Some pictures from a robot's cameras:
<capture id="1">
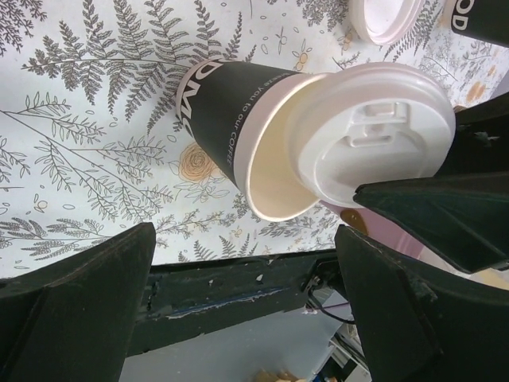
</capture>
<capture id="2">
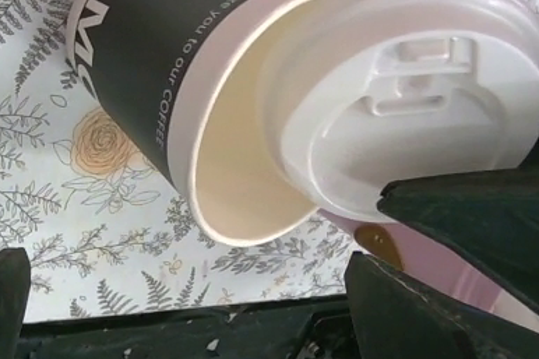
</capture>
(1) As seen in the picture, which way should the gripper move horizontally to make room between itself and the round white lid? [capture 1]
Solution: left
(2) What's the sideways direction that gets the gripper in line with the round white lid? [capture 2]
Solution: right
